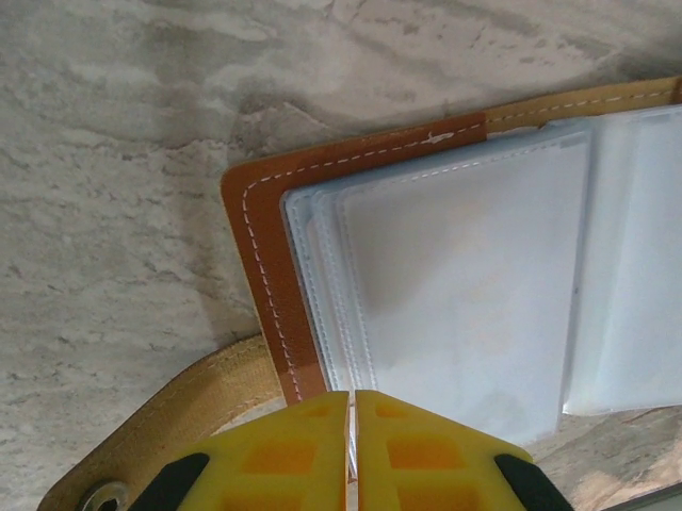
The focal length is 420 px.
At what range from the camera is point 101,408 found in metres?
0.101

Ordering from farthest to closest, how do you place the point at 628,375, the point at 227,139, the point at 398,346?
the point at 628,375 → the point at 398,346 → the point at 227,139

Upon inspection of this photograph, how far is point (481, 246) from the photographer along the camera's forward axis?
0.092 m

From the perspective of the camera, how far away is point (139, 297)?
0.091 metres

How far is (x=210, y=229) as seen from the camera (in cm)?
8.8

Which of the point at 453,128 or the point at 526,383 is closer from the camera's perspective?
the point at 453,128

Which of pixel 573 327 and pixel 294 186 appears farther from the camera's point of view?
pixel 573 327

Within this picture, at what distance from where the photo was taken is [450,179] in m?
0.083

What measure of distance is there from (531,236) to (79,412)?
0.114 m

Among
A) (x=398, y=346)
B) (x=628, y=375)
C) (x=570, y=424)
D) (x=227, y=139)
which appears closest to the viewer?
(x=227, y=139)

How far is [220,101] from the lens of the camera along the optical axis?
7.8 cm

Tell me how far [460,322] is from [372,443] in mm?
43

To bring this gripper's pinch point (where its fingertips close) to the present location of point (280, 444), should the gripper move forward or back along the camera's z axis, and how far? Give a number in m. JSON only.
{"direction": "back", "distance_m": 0.023}

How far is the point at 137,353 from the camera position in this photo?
0.317 ft

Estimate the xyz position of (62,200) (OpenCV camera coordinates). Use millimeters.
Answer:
(-54, -10, 78)

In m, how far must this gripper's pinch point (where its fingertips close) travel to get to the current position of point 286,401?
0.022

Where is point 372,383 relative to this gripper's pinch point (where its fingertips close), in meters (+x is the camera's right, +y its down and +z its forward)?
(0.005, -0.002, 0.014)

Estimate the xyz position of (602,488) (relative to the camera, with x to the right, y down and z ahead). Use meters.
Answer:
(0.117, 0.106, 0.189)

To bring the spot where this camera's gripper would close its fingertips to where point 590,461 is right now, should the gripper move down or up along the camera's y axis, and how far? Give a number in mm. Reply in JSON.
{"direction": "down", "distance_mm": 52}

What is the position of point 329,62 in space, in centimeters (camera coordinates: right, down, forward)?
(-0.3, -3.7, 7.9)

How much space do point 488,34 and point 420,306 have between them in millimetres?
59

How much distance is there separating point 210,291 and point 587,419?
0.494 ft

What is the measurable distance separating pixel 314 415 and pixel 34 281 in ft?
0.204

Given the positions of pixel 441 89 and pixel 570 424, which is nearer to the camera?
pixel 441 89

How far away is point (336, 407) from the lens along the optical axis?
0.260 feet

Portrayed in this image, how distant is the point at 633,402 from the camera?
0.133 metres

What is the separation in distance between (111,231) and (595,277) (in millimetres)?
115
